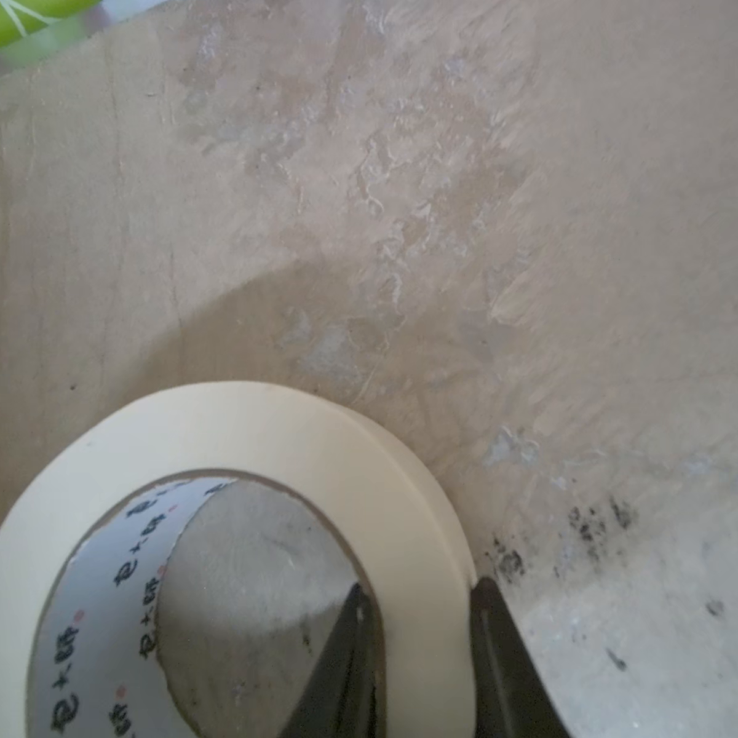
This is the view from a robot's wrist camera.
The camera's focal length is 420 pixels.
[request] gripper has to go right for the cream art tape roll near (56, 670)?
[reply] No
